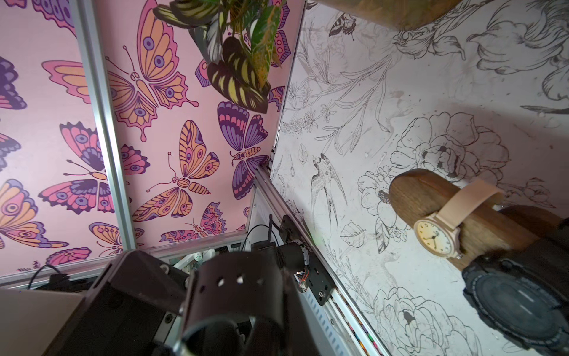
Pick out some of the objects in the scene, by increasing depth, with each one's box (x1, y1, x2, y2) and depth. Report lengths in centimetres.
- wooden object: [389, 169, 555, 271], 17.8 cm
- green leafy plant: [154, 0, 281, 113], 19.7 cm

